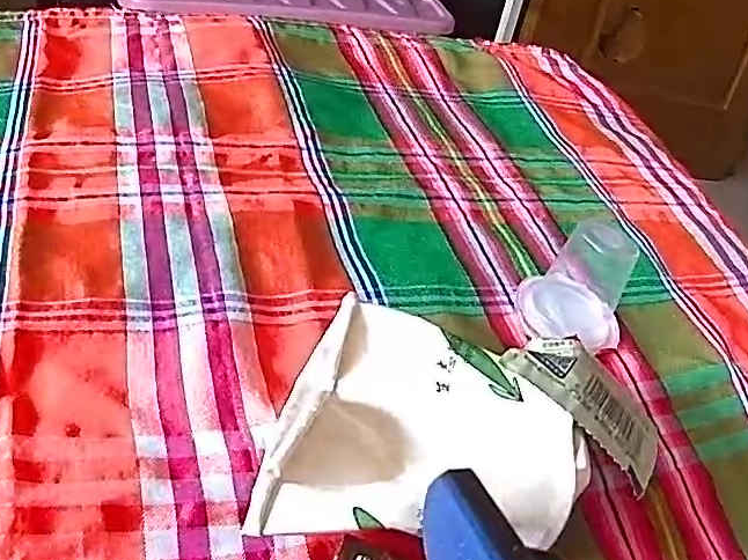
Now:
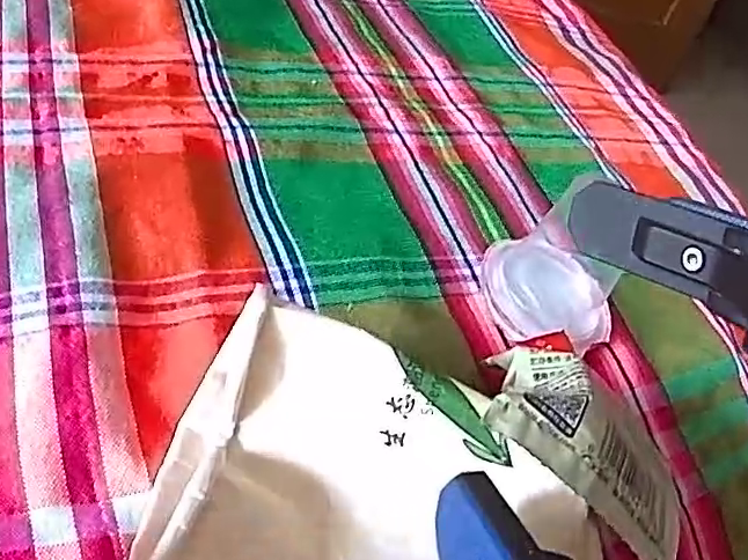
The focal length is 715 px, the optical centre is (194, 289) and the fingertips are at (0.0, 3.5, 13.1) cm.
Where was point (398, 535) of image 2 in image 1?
[446, 449]
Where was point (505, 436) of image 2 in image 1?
[516, 377]
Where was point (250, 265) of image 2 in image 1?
[344, 287]
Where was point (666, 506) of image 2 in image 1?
[644, 436]
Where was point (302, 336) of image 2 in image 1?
[380, 322]
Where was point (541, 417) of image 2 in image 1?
[540, 364]
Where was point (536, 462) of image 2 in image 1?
[538, 390]
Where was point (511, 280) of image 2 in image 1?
[538, 304]
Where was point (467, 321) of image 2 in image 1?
[501, 328]
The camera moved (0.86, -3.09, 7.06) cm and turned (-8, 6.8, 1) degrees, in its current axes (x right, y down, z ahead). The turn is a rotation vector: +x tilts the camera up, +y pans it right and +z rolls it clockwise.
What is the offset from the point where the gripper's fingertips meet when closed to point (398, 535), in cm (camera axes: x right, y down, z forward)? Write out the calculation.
Match in image 1: (446, 449)
Lens distortion: significant, but it mostly cancels in the depth
With the camera's turn undone = (446, 449) rotated by (8, -6.8, -1) degrees = (352, 340)
Disparity in y = 340 - 535 = -195 px
Pixels from centre = 340 - 289 = 51 px
Depth = (focal length · move down - pixels from centre · move ahead) / disparity = (715 · (-3.09) - 51 · 7.06) / (-195) = (-2209.35 - 360.06) / (-195) = -2569.41 / (-195) = 13.2 cm
Right of the camera ≈ 4.1 cm
Down from the camera ≈ 4.9 cm
Offset = (right, down, depth) - fingertips = (4.1, 4.9, 13.2) - (0.0, 3.5, 13.1) = (4.1, 1.4, 0.1) cm
Between the fingers? maybe
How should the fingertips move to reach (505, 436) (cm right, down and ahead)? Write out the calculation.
Match in image 1: (516, 377)
Lens distortion: significant, but it mostly cancels in the depth
With the camera's turn undone = (516, 377) rotated by (8, -6.8, -1) degrees = (417, 270)
Disparity in y = 270 - 436 = -166 px
Pixels from centre = 270 - 289 = -19 px
Depth = (focal length · move down - pixels from centre · move ahead) / disparity = (715 · (-3.09) - (-19) · 7.06) / (-166) = (-2209.35 - (-134.14)) / (-166) = -2075.21 / (-166) = 12.5 cm
Right of the camera ≈ 5.9 cm
Down from the camera ≈ 2.8 cm
Offset = (right, down, depth) - fingertips = (5.9, 2.8, 12.5) - (0.0, 3.5, 13.1) = (5.9, -0.7, -0.6) cm
Between the fingers? no
